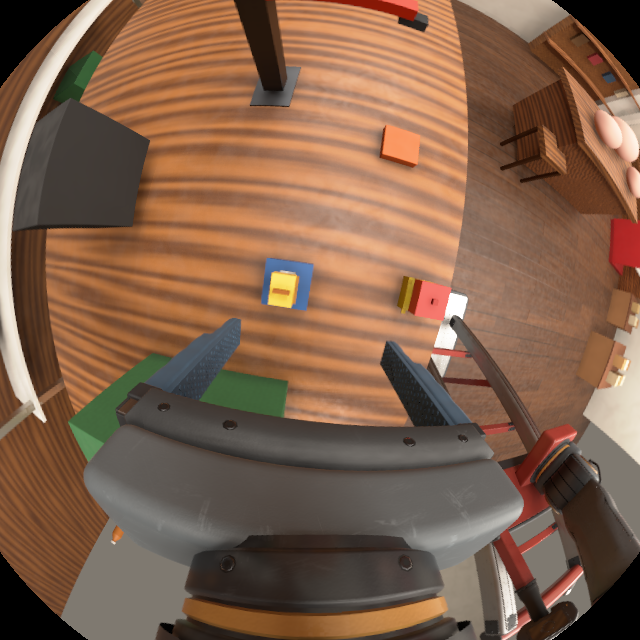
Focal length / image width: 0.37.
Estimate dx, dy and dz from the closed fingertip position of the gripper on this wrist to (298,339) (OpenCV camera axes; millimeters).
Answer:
(-35, 17, 249)

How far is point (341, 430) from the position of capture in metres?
0.072

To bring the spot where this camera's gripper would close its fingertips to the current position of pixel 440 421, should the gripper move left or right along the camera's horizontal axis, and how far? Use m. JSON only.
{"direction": "right", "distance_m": 0.068}

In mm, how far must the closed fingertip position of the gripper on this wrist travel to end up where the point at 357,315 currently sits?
253

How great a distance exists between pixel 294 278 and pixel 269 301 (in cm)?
4.9

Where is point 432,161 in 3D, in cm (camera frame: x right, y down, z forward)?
(22.3, -31.4, 36.2)

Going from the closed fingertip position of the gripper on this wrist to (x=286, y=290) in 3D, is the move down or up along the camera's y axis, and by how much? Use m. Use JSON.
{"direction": "up", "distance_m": 0.061}

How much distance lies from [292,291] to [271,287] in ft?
0.101

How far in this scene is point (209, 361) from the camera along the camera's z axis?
5.25 inches

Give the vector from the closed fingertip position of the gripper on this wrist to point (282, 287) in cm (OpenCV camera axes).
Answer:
(-4.7, -6.6, 12.6)

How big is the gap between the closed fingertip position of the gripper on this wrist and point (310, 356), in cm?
26.5

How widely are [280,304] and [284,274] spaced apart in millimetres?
44

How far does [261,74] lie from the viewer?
0.830 feet

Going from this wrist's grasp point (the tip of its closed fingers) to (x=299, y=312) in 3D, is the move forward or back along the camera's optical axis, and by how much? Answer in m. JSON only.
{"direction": "forward", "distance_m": 0.234}

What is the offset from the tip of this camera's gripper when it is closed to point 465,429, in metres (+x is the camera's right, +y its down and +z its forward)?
(0.064, 0.024, -0.131)

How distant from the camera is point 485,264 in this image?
1.347 m

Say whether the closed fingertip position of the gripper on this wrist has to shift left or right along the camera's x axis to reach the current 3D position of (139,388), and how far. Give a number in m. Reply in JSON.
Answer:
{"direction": "left", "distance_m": 0.071}

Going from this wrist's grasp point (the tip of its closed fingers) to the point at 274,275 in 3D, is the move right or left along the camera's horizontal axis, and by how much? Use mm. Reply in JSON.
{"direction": "left", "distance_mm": 58}

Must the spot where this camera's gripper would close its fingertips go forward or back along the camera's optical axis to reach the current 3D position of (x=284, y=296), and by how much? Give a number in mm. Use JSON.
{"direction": "forward", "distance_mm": 129}

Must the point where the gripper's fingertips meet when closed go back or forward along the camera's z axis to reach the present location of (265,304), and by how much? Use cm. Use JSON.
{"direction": "forward", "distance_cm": 19.8}
